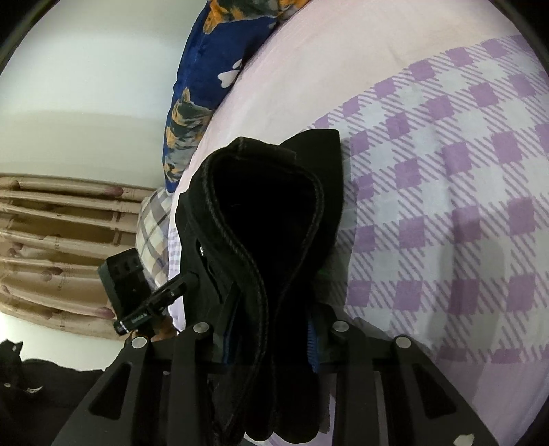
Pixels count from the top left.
Input: How far does the camera sit from the spot at pixel (110, 151)?
1) 31.6 cm
2) 47.5 cm
3) 21.1 cm
4) 71.3 cm
Output: 4)
Input: I want the depth gap: how far behind the spot at pixel (362, 245) is the spot at pixel (322, 102)?
1) 7.5 cm
2) 3.5 cm
3) 1.6 cm
4) 0.8 cm
Output: 2)
Input: Which would the camera see as farther away: the spot at pixel (235, 243) or the spot at pixel (143, 165)?
1) the spot at pixel (235, 243)
2) the spot at pixel (143, 165)
Output: 2)
Input: I want to know how far the spot at pixel (143, 344) is from the camera.
1) 6.4 cm
2) 3.9 cm
Output: 1)
Input: So how far away from us is the spot at pixel (396, 349) in this picture?
1) 8.9 cm
2) 6.0 cm
Output: 2)
